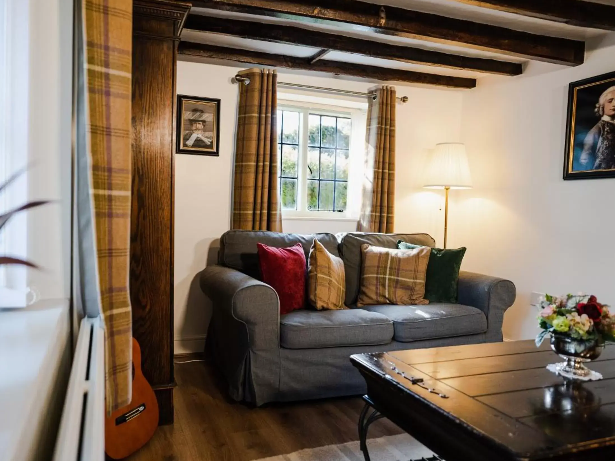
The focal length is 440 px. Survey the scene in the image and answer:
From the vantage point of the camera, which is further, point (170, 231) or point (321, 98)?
point (321, 98)

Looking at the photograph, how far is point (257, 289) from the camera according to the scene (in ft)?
7.57

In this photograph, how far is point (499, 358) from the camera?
1.86m

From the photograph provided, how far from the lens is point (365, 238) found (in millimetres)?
3413

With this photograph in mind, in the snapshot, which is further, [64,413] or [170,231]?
[170,231]

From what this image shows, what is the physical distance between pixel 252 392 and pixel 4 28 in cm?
195

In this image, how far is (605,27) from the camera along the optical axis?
9.42 ft

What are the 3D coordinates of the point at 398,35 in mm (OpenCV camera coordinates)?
(574, -1243, 2949)

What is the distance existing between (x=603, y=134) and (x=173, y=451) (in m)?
3.30

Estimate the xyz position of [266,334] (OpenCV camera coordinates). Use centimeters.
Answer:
(-22, 56, 234)

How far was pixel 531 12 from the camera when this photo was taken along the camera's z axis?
106 inches

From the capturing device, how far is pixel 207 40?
10.4ft

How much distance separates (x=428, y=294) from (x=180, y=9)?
7.61ft

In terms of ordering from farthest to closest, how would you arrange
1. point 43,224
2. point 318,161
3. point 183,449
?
point 318,161, point 183,449, point 43,224

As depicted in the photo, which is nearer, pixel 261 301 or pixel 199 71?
pixel 261 301

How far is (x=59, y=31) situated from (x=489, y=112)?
3.71m

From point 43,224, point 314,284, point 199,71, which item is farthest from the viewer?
point 199,71

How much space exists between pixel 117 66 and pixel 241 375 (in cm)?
169

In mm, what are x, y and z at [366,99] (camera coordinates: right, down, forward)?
(502, -1136, 3975)

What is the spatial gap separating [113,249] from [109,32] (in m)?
0.66

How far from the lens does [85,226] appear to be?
1.30 meters

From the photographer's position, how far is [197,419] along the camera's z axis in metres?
2.20

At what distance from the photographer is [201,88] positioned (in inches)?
130
